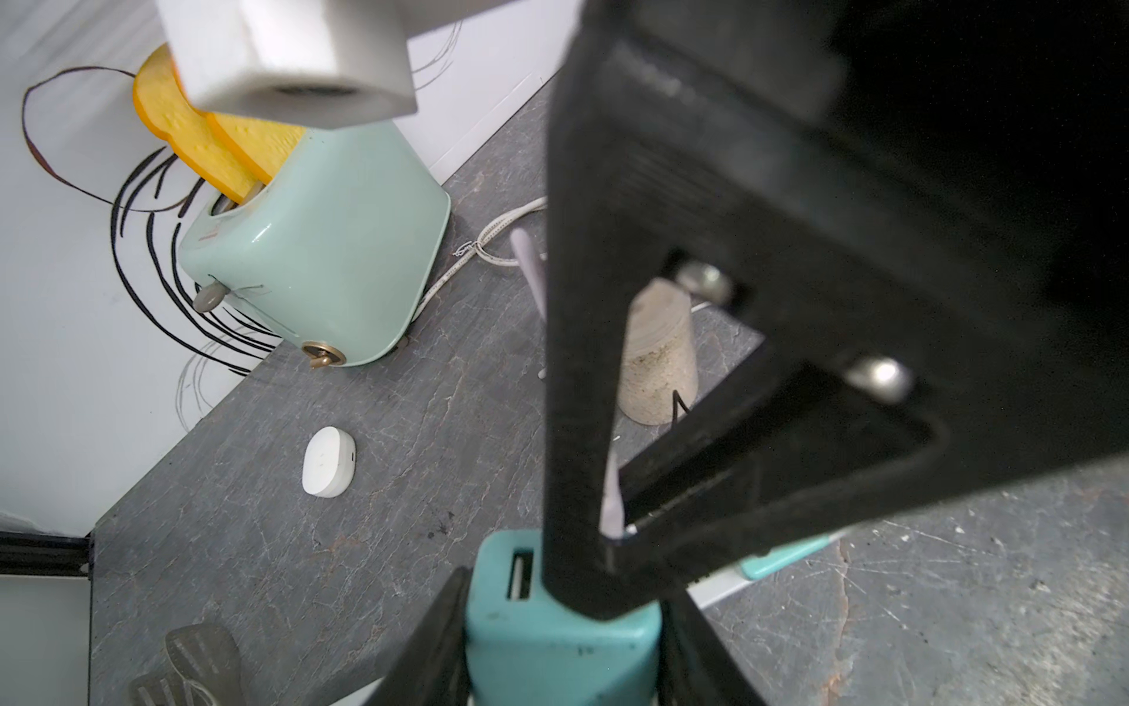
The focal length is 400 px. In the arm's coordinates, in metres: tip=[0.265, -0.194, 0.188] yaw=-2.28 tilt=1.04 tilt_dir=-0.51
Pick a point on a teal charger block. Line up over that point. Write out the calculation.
Teal charger block: at (551, 660)
Spot straight below the gripper: (562, 579)
Offset right in the image ≈ 0.005 m, ignoring height (the point only appears left of the landing spot because of the viewpoint)
Offset up in the image ≈ -0.013 m
Image right, in the arm's axes = (cos(yaw), sin(yaw)) = (cos(-2.28), sin(-2.28)) = (-0.651, -0.759)
Image up, in the arm's axes = (-sin(yaw), cos(yaw)) = (0.759, -0.651)
Move = offset right × image right + offset up × image up = 0.005 × (-0.651, -0.759) + (-0.013) × (0.759, -0.651) = (-0.013, 0.005) m
Target = tip + move = (0.265, -0.194) + (-0.013, 0.005) = (0.252, -0.189) m
Length of the move = √((-0.013)² + 0.005²) = 0.014 m
Lined up already (within 0.02 m)? 0.014 < 0.02, so yes
